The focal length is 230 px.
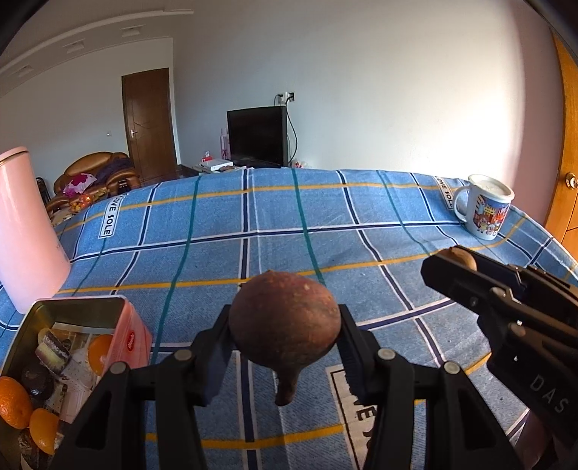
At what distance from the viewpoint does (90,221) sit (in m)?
0.293

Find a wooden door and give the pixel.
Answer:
(573, 174)

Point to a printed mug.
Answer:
(488,210)

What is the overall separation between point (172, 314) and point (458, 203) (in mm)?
491

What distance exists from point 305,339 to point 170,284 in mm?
194

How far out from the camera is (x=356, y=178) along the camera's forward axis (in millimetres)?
368

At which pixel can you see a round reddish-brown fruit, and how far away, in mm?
[284, 320], 82 mm

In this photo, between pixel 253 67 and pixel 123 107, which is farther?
pixel 123 107

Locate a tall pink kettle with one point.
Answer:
(22,227)

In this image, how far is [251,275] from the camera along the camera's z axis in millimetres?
237

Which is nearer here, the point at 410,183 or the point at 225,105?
the point at 410,183

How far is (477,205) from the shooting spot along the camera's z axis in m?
0.298

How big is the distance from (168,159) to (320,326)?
14.884 feet

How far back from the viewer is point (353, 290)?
0.717 feet

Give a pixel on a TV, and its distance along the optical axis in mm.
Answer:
(258, 134), 1646 mm

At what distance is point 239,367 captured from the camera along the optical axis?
0.481 feet

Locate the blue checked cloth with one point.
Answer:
(276, 204)

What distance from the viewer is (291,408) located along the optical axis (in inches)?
4.70

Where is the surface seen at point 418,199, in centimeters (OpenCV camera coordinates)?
(22.9, -6.7, 36.2)

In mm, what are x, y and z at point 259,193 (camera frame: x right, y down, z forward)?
(-43, -61, 337)

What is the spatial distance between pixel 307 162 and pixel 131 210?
4.739 ft

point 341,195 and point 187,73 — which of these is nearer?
point 341,195

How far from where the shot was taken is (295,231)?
305 mm
